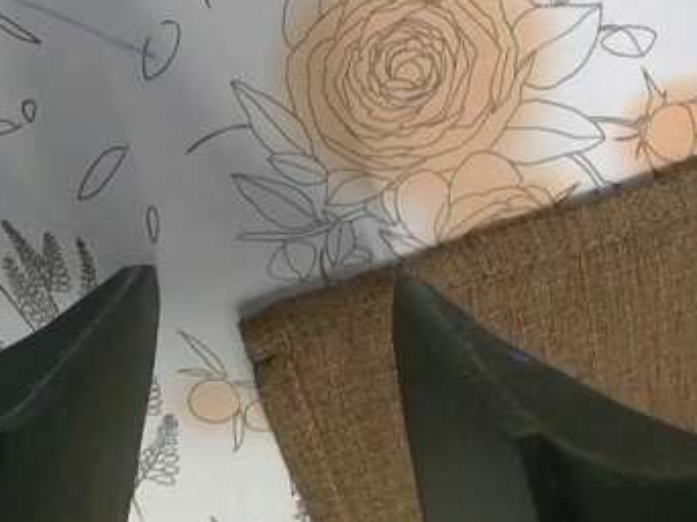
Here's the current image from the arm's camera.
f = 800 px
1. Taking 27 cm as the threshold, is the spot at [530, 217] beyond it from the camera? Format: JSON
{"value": false}
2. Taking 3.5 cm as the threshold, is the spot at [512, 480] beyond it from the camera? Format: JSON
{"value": true}
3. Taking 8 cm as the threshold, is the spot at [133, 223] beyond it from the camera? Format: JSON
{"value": true}
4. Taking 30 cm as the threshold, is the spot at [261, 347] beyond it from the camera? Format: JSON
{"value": false}
